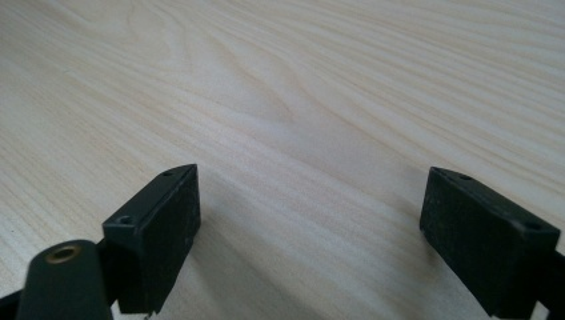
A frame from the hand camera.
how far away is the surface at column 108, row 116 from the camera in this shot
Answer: 12.6 cm
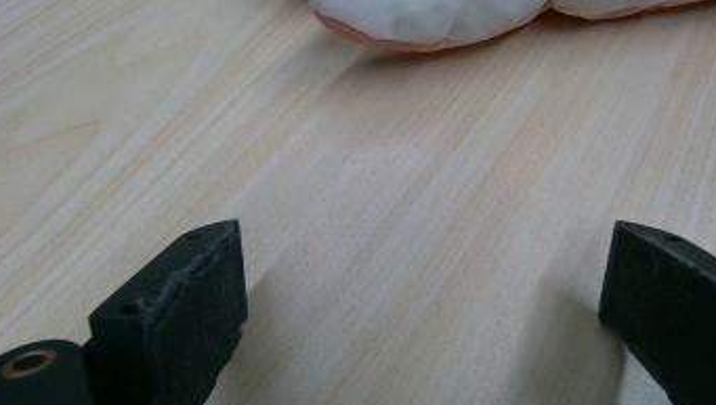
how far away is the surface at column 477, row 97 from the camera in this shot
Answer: 13.2 cm
